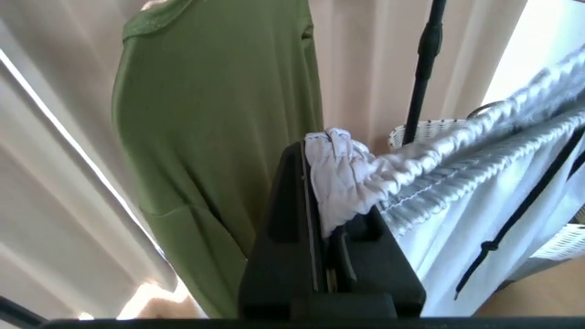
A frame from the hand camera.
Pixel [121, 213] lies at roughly 30.9 in from the camera.
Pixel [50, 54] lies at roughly 20.5 in from the camera.
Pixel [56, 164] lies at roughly 25.2 in from the camera.
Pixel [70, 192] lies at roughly 27.4 in from the camera.
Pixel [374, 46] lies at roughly 30.6 in from the camera.
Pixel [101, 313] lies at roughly 37.7 in from the camera.
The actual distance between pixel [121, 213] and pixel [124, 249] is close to 5.9 in.
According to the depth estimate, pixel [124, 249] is 34.1 in from the camera.
